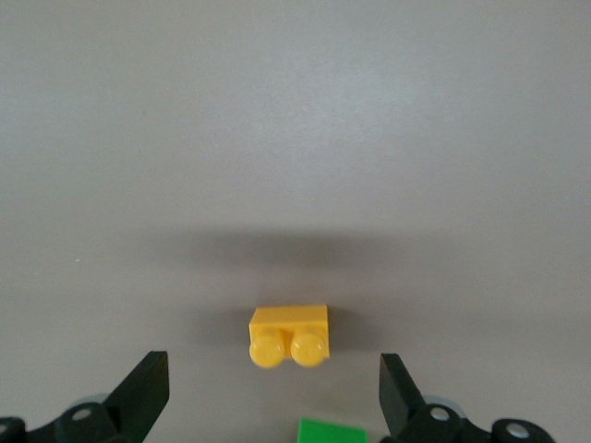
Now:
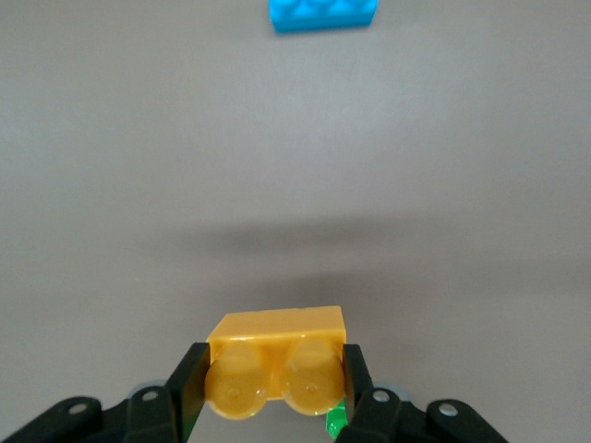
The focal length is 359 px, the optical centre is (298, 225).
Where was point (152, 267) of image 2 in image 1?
[101, 249]
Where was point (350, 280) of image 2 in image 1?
[342, 290]
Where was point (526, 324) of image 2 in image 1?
[551, 367]
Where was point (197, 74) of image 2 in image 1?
[179, 14]
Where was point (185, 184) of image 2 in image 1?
[151, 150]
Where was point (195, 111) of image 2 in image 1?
[172, 60]
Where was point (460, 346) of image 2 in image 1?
[467, 385]
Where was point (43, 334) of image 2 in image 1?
out of view
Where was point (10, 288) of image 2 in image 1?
out of view
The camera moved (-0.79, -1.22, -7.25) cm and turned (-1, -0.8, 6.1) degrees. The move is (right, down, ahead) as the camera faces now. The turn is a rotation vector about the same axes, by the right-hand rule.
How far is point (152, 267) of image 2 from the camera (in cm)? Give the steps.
Same point in image 1: (101, 249)
Lens distortion: small
Without the rotation = (101, 249) rotated by (1, 0.8, -6.1) degrees = (111, 263)
Disparity in x = 111 − 152 = -41 px
Pixels from centre = 111 − 298 = -187 px
Depth = (focal length × move right − pixels from centre × move ahead) ÷ disparity = (359 × (-0.79) − (-187) × (-7.25)) ÷ (-41) = (-283.61 − 1355.75) ÷ (-41) = -1639.36 ÷ (-41) = 40.0 cm
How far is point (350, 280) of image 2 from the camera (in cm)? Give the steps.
Same point in image 1: (342, 290)
Lens distortion: small
Without the rotation = (342, 290) rotated by (1, 0.8, -6.1) degrees = (353, 278)
Disparity in x = 353 − 350 = 3 px, too small to triangulate
Depth ≈ 38.6 cm
